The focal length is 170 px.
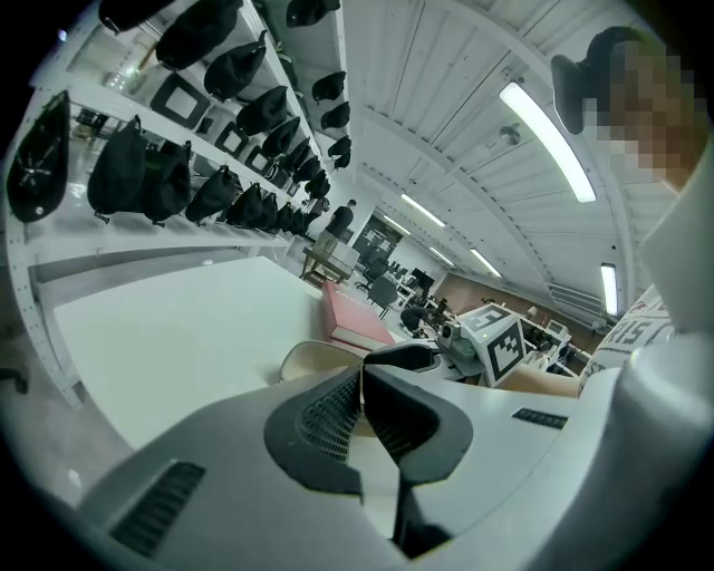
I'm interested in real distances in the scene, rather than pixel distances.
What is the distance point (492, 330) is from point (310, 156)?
4.749 feet

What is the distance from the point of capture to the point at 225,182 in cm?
50.7

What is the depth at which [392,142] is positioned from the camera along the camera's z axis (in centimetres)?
233.9

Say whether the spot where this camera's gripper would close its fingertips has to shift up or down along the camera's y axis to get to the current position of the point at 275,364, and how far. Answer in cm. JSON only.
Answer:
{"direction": "down", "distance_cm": 7.1}

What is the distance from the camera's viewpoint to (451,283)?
453.3 centimetres

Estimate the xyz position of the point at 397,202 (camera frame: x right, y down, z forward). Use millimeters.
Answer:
(960, -1937, 3757)

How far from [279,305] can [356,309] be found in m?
0.196

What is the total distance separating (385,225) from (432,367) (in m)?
4.186

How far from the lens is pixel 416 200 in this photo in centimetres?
372.2

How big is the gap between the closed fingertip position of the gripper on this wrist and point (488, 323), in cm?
15.3

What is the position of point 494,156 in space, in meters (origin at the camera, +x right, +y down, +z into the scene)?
(1.643, -1.518, 1.392)

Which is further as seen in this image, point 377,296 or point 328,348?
point 377,296

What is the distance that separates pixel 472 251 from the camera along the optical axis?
11.442 feet

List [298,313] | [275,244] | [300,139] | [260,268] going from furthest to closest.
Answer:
[275,244] → [300,139] → [260,268] → [298,313]

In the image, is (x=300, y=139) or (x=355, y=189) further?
(x=355, y=189)

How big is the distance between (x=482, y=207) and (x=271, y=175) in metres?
3.190

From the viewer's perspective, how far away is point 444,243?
3.898 meters

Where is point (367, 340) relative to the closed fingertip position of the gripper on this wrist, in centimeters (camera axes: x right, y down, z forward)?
(1.3, 7.1, 23.9)

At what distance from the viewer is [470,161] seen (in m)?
1.750

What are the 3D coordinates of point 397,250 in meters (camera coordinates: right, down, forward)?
(1.027, -0.839, 4.208)

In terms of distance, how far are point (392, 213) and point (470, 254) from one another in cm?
226.0

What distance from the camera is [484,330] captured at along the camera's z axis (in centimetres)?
15.6

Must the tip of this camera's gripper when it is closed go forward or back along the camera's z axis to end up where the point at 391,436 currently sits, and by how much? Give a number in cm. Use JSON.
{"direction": "back", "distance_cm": 3.4}

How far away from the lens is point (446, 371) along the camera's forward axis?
16.0cm

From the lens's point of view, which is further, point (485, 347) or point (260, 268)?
point (260, 268)

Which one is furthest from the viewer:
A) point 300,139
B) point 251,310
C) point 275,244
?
point 275,244

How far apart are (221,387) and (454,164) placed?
301.4cm
